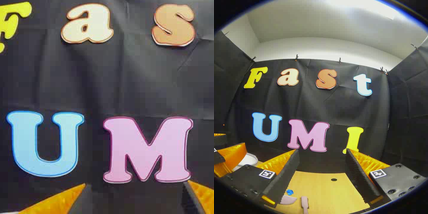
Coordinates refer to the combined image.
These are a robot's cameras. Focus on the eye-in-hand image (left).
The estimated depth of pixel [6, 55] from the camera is 82.1 centimetres.
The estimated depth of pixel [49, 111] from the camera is 78.6 centimetres.
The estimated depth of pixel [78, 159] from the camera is 76.1 centimetres.
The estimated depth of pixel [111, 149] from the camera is 75.3 centimetres.
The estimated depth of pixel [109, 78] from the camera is 77.6 centimetres.
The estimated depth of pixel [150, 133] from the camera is 74.9 centimetres.
